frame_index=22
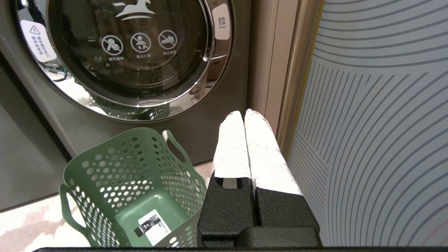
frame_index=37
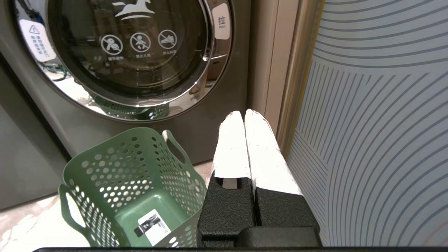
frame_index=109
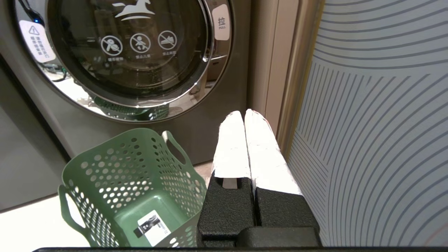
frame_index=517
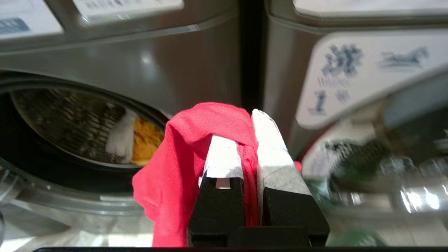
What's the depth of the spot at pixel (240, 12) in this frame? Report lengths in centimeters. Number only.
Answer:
25.2
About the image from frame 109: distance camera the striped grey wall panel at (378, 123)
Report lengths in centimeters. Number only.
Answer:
29.9
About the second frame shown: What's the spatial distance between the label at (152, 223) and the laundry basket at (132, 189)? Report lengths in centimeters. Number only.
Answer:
14.1
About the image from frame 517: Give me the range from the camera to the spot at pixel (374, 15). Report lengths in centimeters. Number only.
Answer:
19.9
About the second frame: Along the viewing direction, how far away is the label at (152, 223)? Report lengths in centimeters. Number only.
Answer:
78.6
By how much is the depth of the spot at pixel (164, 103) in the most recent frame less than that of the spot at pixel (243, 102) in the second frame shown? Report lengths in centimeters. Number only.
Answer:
54.6
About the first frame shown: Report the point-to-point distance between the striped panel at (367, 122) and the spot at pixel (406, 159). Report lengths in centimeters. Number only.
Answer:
6.8
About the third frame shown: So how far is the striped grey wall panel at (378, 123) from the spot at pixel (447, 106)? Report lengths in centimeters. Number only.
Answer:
8.4
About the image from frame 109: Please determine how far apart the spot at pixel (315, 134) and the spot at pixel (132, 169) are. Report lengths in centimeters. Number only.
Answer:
60.6
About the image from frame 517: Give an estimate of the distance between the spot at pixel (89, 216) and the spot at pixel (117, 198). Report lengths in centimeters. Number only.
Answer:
12.5
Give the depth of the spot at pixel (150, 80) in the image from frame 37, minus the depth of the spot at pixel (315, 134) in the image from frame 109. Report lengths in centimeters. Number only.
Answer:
25.1
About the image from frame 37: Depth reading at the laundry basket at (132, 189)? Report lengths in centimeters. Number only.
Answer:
81.4
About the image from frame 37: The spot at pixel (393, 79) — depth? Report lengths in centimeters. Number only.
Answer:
26.3
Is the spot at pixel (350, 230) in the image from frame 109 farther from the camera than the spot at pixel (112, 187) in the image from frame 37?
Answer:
No
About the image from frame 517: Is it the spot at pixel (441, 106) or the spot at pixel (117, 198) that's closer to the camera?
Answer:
spot at pixel (441, 106)
